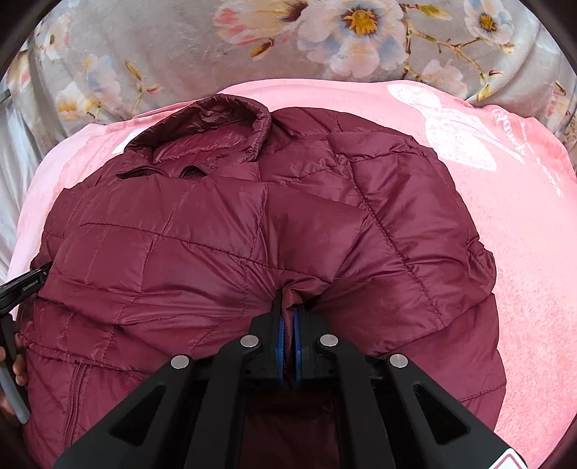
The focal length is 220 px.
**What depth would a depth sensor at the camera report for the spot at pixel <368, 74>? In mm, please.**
The spot at pixel <368, 74> sits about 345 mm away.

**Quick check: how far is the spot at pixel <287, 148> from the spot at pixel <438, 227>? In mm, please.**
137 mm or so.

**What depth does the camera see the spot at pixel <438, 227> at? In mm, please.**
108 mm.

